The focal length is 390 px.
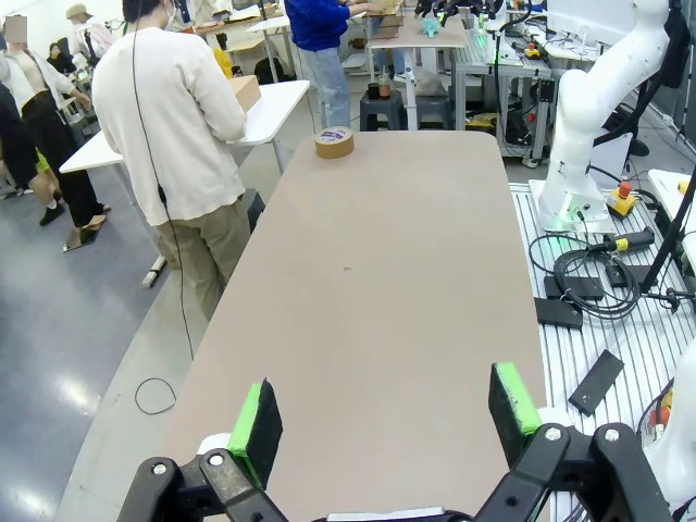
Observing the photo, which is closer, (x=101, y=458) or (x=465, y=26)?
(x=101, y=458)

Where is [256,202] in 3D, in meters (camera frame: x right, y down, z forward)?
(-0.433, -0.300, 1.886)

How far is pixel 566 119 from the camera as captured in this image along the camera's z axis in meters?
0.809

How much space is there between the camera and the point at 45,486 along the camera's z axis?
1270mm

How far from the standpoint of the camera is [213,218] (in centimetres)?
120.4

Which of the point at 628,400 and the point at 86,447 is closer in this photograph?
the point at 628,400

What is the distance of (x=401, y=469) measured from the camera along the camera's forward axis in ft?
1.610

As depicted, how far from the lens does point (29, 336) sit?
1985 mm

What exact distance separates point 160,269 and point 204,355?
70.79 inches

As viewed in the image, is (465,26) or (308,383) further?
(465,26)

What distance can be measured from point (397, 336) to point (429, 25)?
210.2 cm

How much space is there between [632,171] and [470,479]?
2875 millimetres

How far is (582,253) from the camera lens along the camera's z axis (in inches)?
34.92

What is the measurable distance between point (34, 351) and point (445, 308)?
2.511 m

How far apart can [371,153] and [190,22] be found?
412.6cm

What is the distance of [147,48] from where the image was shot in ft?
2.805

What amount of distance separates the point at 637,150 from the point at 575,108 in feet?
8.474

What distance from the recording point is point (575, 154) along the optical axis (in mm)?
856

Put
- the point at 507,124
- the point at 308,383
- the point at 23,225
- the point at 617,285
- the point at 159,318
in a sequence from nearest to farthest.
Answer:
the point at 308,383 < the point at 617,285 < the point at 159,318 < the point at 507,124 < the point at 23,225

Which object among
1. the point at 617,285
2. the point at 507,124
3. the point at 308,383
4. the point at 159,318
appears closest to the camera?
the point at 308,383

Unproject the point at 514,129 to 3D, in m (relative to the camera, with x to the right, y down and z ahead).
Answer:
(1.200, -0.943, 2.485)

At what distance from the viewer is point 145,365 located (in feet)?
5.737

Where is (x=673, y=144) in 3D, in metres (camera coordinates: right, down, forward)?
(3.009, -1.095, 2.561)
